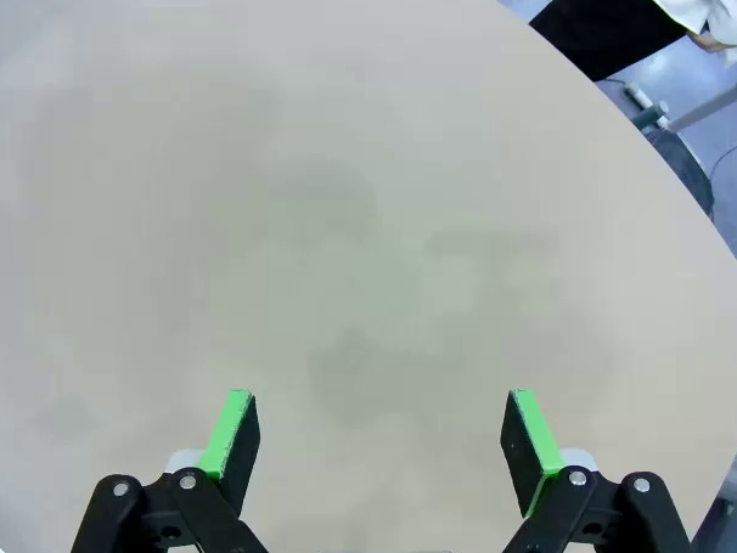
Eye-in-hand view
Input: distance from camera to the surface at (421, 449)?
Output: 10.1 inches
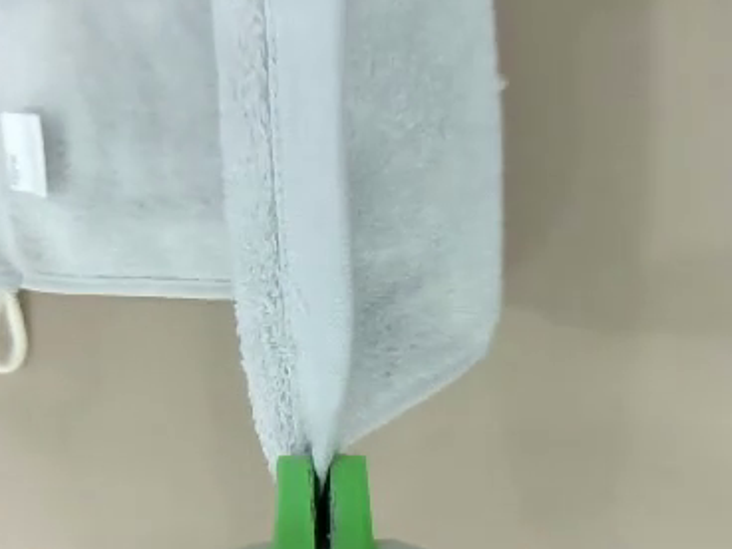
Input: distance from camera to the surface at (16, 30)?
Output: 9.5 inches
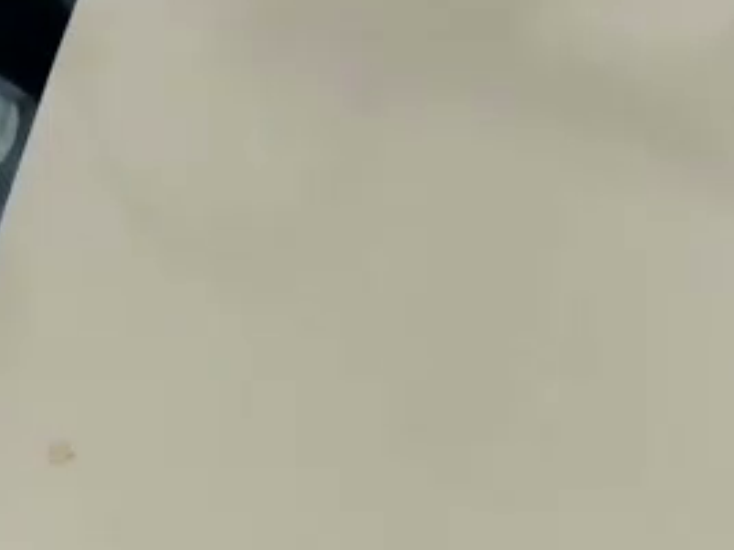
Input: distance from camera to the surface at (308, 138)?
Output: 29.5 inches
